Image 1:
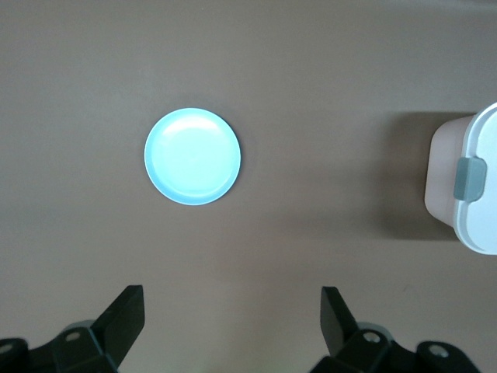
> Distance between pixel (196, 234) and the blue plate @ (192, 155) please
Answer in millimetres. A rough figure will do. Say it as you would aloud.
One hundred sixty-one millimetres.
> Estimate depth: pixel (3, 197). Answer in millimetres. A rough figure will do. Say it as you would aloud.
Six hundred eight millimetres.
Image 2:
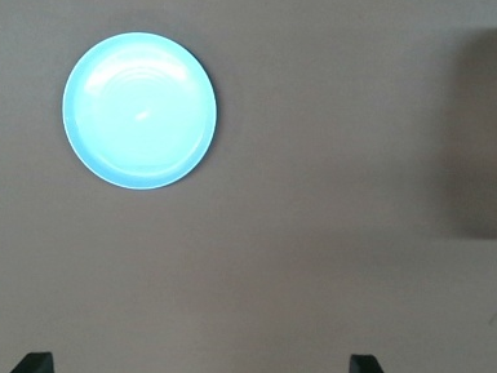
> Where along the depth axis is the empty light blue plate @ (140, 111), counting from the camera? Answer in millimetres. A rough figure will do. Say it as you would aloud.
Six hundred eight millimetres.
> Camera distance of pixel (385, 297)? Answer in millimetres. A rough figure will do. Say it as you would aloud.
Six hundred fifty-one millimetres.
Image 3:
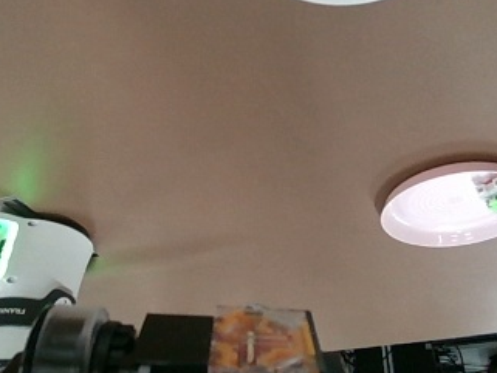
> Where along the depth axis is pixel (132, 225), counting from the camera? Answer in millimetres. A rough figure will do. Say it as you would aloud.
Seven hundred ninety-one millimetres.
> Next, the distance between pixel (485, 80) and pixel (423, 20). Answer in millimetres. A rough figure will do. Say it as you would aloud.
One hundred six millimetres.
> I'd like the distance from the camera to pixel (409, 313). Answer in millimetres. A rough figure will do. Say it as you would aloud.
One thousand seventy-seven millimetres.
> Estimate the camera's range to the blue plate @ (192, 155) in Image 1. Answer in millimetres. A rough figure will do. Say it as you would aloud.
Five hundred ninety millimetres.
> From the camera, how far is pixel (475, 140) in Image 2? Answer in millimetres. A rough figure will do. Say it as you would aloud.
Six hundred twenty-one millimetres.
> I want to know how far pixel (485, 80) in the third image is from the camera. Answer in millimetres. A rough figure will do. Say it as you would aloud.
Five hundred sixty millimetres.
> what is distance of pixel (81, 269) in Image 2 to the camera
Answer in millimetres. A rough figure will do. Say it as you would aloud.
Six hundred forty-three millimetres.
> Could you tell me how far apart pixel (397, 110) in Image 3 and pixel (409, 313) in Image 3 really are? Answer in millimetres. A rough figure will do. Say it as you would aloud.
Five hundred eighty-three millimetres.
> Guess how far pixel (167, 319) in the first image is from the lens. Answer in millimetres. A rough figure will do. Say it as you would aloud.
Six hundred fifty-one millimetres.
